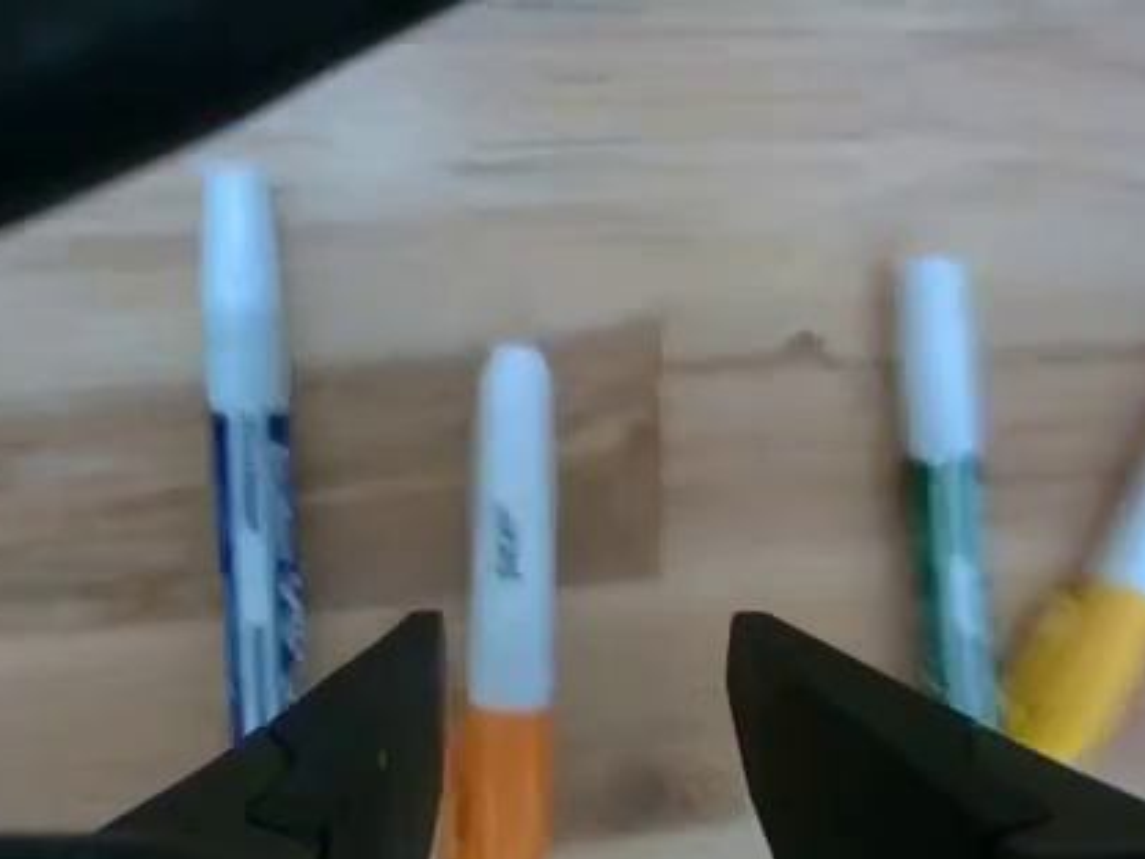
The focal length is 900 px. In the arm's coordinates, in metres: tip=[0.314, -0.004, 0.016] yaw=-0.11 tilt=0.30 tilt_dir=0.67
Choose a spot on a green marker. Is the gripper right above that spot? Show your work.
Green marker: pixel (939, 395)
Going straight down, the gripper lands at: (559, 620)
Error right in the picture ~ 0.058 m
Error up in the picture ~ 0.032 m
Picture right, in the arm's axes = (cos(yaw), sin(yaw)) = (cos(-0.11), sin(-0.11)) = (0.994, -0.110)
Picture up, in the arm's axes = (-sin(yaw), cos(yaw)) = (0.110, 0.994)
Move = error right * picture right + error up * picture up = 0.058 * (0.994, -0.110) + 0.032 * (0.110, 0.994) = (0.061, 0.025) m
Target = tip + move = (0.314, -0.004) + (0.061, 0.025) = (0.375, 0.021) m
Distance to move = sqrt(0.061**2 + 0.025**2) = 0.066 m
Lined up (within 0.02 m)? 0.066 >= 0.02, so no
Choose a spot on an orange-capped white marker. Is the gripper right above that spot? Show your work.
Orange-capped white marker: pixel (499, 747)
Going straight down, the gripper lands at: (559, 620)
Error right in the picture ~ -0.009 m
Error up in the picture ~ -0.018 m
Picture right, in the arm's axes = (cos(yaw), sin(yaw)) = (cos(-0.11), sin(-0.11)) = (0.994, -0.110)
Picture up, in the arm's axes = (-sin(yaw), cos(yaw)) = (0.110, 0.994)
Move = error right * picture right + error up * picture up = -0.009 * (0.994, -0.110) + (-0.018) * (0.110, 0.994) = (-0.011, -0.017) m
Target = tip + move = (0.314, -0.004) + (-0.011, -0.017) = (0.303, -0.021) m
Distance to move = sqrt((-0.011)**2 + (-0.017)**2) = 0.02025 m
Lined up (within 0.02 m)? 0.02025 >= 0.02, so no
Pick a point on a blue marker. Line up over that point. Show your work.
Blue marker: pixel (243, 301)
Going straight down, the gripper lands at: (559, 620)
Error right in the picture ~ -0.041 m
Error up in the picture ~ 0.044 m
Picture right, in the arm's axes = (cos(yaw), sin(yaw)) = (cos(-0.11), sin(-0.11)) = (0.994, -0.110)
Picture up, in the arm's axes = (-sin(yaw), cos(yaw)) = (0.110, 0.994)
Move = error right * picture right + error up * picture up = -0.041 * (0.994, -0.110) + 0.044 * (0.110, 0.994) = (-0.036, 0.048) m
Target = tip + move = (0.314, -0.004) + (-0.036, 0.048) = (0.278, 0.044) m
Distance to move = sqrt((-0.036)**2 + 0.048**2) = 0.060 m
Already lined up (within 0.02 m)? 0.060 >= 0.02, so no
